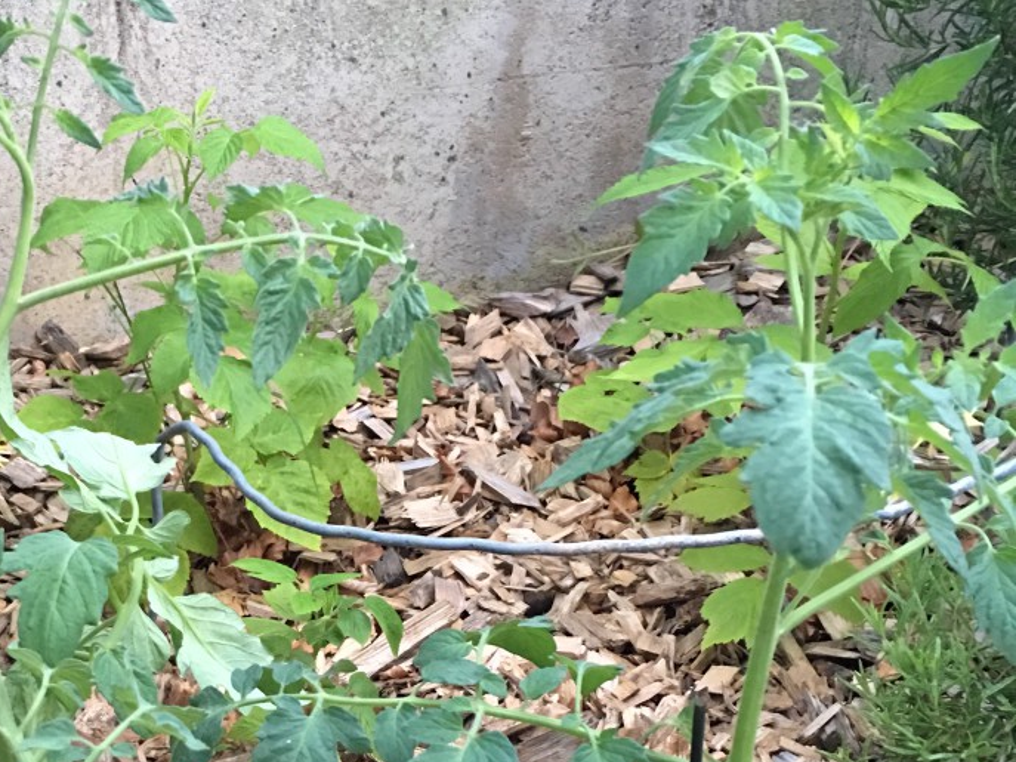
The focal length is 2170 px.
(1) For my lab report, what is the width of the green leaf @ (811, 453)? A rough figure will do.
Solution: 54mm or so.
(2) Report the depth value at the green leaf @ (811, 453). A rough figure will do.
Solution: 806mm from the camera.
